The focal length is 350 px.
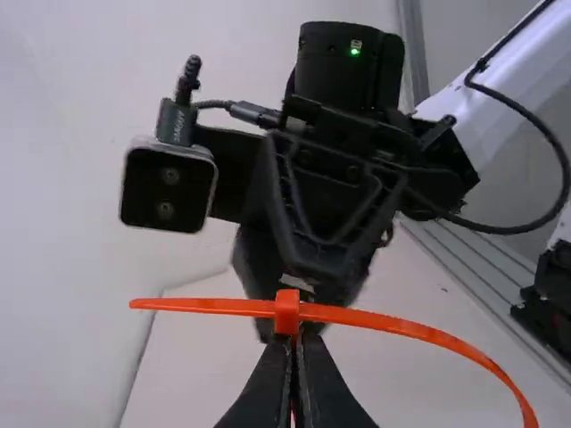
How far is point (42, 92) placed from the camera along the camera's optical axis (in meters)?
0.753

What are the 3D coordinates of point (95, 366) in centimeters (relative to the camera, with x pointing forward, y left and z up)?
(62.2, 35.8, -26.8)

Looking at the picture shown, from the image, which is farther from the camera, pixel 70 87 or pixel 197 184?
pixel 70 87

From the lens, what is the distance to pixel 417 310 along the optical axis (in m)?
0.655

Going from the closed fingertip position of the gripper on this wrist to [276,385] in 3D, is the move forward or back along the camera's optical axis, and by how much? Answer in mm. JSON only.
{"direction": "back", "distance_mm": 33}

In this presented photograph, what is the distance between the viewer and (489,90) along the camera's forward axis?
253 mm

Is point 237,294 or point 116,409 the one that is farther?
point 237,294

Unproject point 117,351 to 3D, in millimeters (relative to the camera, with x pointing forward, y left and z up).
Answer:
(699, 356, -272)

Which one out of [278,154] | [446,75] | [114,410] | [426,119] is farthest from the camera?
[446,75]

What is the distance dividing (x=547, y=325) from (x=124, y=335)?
775 mm

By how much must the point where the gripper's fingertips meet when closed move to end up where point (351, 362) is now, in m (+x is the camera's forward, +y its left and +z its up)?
(0.498, -0.098, -0.213)

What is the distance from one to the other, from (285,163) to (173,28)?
2.465 ft

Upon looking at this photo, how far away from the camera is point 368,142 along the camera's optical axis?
0.572 ft

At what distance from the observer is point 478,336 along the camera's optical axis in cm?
56.6

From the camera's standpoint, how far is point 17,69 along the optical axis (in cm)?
69.9

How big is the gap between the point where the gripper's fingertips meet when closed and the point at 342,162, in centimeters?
8.6

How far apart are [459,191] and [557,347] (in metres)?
0.377

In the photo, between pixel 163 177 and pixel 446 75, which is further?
pixel 446 75

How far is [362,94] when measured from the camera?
227 millimetres

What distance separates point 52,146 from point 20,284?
336mm

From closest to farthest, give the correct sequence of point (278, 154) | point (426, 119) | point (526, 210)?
1. point (278, 154)
2. point (426, 119)
3. point (526, 210)

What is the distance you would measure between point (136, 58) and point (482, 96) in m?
0.734

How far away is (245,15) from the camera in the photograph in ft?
2.448

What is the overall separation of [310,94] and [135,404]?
671 millimetres

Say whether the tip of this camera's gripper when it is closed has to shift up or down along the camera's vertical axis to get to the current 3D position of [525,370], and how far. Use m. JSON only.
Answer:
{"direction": "down", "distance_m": 0.185}

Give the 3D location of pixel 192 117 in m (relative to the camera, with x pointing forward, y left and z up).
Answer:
(0.174, 0.051, 0.050)

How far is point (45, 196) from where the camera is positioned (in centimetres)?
65.5
